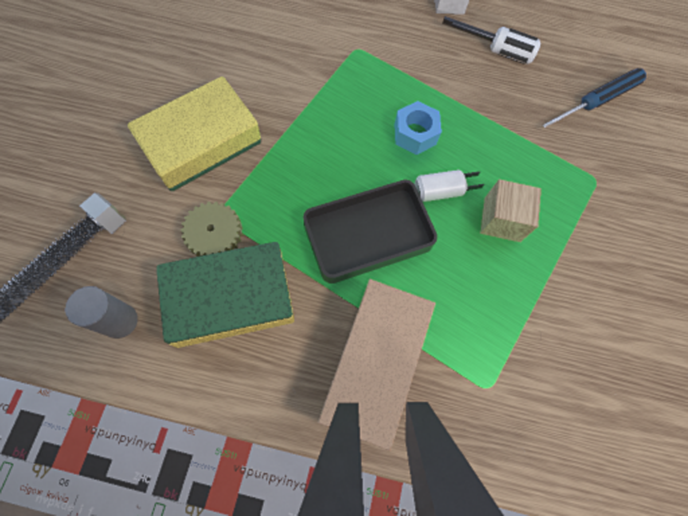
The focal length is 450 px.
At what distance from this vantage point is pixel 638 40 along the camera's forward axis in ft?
1.574

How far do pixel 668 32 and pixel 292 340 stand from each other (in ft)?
1.692

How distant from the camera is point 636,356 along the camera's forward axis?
1.207 ft

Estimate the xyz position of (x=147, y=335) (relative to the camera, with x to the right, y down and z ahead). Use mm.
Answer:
(-157, 61, 357)

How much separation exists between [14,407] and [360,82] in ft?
3.877

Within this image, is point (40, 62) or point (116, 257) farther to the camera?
point (40, 62)

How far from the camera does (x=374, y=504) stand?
106.1cm

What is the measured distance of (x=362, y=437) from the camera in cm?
29.9

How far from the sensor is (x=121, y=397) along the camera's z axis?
34.1cm

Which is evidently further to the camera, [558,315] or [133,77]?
[133,77]

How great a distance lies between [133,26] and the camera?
0.457 m

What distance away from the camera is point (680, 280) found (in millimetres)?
392

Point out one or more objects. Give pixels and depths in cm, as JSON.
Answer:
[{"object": "sponge", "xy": [223, 294], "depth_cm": 33.9}, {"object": "nut", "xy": [422, 120], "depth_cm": 42.2}, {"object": "gear", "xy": [211, 229], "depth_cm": 38.2}, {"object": "plug", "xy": [444, 184], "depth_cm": 39.0}, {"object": "box", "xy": [380, 360], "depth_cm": 31.6}, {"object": "cube", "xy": [511, 211], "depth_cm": 36.4}]

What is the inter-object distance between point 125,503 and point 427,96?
1112 mm

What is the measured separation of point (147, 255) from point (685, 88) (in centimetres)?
55.3

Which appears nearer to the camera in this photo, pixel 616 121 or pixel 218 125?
pixel 218 125

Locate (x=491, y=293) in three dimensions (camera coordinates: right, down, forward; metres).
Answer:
(0.124, 0.030, 0.378)

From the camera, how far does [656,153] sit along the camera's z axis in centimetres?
43.4
